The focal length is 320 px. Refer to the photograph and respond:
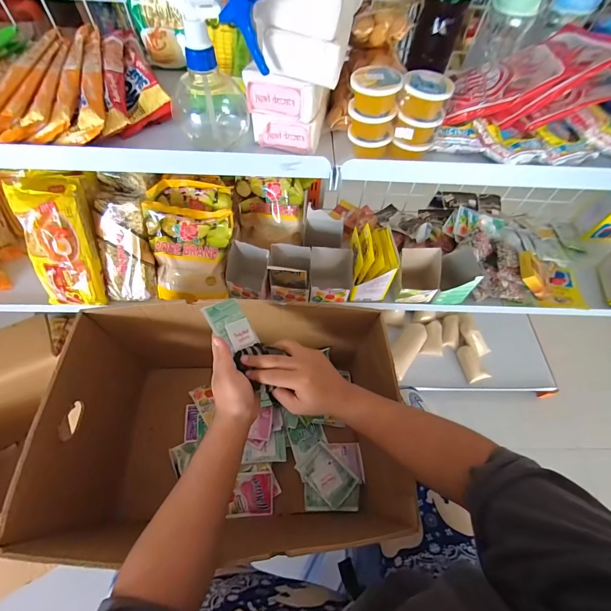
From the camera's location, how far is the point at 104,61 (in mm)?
443

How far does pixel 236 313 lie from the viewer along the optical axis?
18.34 inches

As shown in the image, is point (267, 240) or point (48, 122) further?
point (267, 240)

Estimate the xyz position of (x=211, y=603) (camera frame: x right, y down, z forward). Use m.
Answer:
(-0.136, 0.433, 0.458)

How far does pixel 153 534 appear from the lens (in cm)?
31.9

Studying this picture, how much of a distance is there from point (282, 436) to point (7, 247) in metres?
0.742

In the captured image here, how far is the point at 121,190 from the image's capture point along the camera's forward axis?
63.0cm

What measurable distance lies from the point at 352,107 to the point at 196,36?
18.0 centimetres

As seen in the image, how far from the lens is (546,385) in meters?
1.139

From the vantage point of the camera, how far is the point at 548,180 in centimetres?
49.0

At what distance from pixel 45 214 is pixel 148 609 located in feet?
1.954

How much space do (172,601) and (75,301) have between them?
567 mm

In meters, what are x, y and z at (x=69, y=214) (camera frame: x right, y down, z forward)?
(-0.423, -0.164, 0.566)

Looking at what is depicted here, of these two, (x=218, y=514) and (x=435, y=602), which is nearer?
(x=435, y=602)

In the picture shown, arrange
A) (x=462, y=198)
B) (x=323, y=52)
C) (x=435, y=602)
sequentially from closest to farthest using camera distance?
(x=435, y=602) < (x=323, y=52) < (x=462, y=198)

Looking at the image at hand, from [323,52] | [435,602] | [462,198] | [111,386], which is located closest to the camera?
[435,602]

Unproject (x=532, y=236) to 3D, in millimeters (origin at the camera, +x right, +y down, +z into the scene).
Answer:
(578, -175, 804)

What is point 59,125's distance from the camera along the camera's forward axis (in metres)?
0.376

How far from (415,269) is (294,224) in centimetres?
28.7

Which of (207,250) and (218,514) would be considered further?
(207,250)

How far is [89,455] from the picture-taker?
52.6 centimetres

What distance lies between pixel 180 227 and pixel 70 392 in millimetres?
343

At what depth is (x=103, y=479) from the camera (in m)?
0.562
